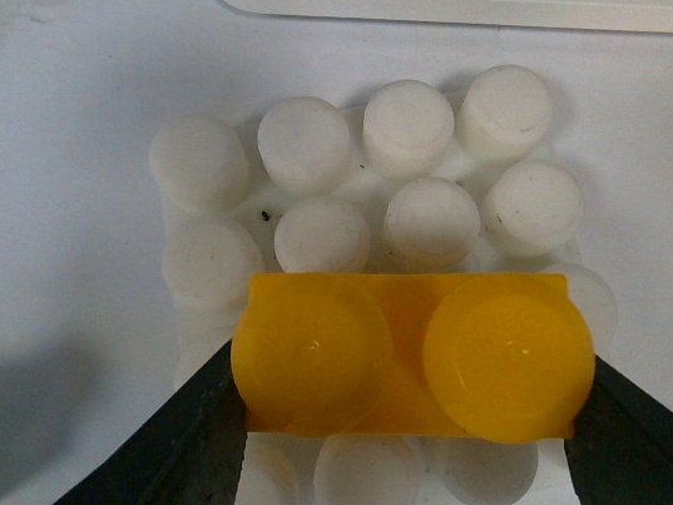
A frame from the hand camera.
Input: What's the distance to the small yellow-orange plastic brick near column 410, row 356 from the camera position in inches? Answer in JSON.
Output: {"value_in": 3.6}
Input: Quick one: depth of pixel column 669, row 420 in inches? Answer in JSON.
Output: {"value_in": 2.9}
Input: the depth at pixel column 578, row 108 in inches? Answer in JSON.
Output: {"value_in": 7.2}
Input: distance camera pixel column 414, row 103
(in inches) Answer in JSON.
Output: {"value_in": 6.0}
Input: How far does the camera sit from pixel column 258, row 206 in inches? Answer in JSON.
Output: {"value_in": 6.3}
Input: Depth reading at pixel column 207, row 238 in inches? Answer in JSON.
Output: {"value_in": 5.6}
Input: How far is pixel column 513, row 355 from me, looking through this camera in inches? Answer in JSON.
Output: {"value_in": 3.0}
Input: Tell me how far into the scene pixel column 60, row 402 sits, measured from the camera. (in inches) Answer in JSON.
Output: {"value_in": 6.0}
